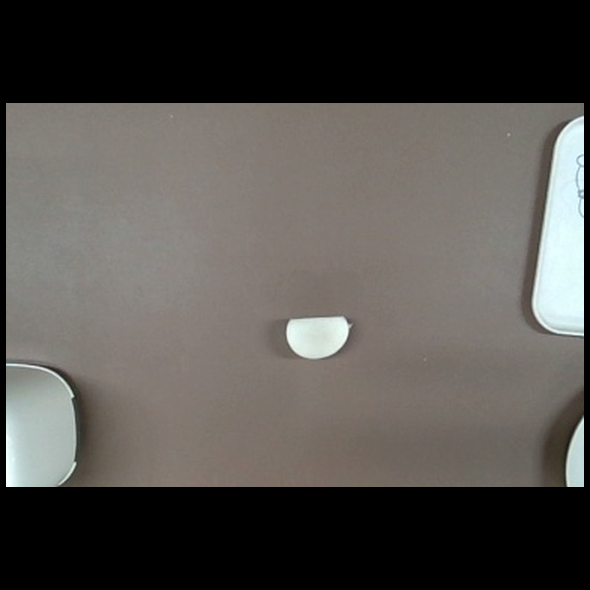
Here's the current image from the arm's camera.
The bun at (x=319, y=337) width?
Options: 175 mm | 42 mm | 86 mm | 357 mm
42 mm
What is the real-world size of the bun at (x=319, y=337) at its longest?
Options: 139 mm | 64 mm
64 mm
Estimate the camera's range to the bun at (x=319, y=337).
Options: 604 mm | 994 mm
604 mm
